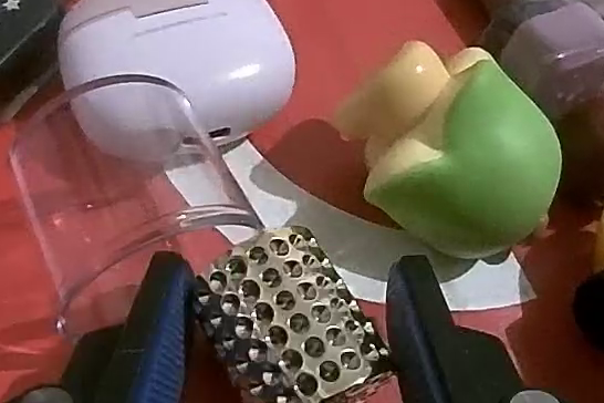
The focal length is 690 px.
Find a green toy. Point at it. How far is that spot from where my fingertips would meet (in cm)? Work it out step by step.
Where the fingertips would meet: at (285, 282), depth ≈ 13.1 cm
Green toy: at (460, 152), depth ≈ 12.5 cm
Forward = object depth - fingertip depth = 12.5 - 13.1 = -0.6 cm
Right of the fingertips ≈ 3.3 cm
Down from the fingertips ≈ -2.6 cm
Total distance = √(forward² + right² + down²) = √((-0.6)² + 3.3² + (-2.6)²) = 4.2 cm
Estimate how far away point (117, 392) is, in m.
0.079
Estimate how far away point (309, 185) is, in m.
0.151
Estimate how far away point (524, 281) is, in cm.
14.3
